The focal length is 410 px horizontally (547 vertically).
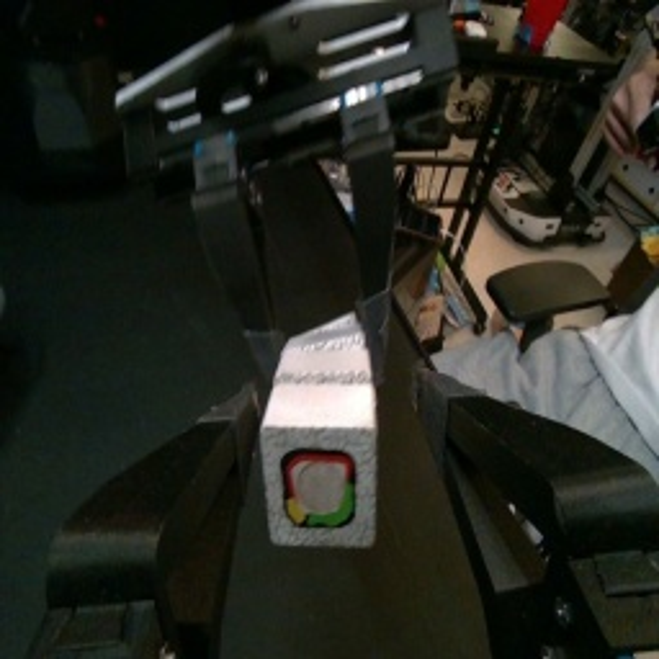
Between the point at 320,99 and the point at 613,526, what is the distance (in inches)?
6.48

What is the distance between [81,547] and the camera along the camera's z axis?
0.070 metres

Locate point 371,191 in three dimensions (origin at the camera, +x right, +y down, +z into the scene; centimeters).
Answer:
(1.7, -4.4, 17.0)

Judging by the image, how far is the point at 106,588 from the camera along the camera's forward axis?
69 mm

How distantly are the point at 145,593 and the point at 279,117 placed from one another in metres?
0.162

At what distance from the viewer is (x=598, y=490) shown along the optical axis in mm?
73

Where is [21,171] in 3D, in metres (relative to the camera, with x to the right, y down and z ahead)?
(-0.304, -0.119, 0.393)

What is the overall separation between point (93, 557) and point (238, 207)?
12.6cm

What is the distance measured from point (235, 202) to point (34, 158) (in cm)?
34.4

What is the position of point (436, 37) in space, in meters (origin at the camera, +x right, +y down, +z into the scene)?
(0.047, -0.098, 0.178)

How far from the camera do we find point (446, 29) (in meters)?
0.178

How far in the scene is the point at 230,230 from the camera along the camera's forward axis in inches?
6.94

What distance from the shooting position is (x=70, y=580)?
6.9cm

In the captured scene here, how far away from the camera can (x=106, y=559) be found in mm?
69

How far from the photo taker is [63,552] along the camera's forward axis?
0.070 meters

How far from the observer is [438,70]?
17.9cm
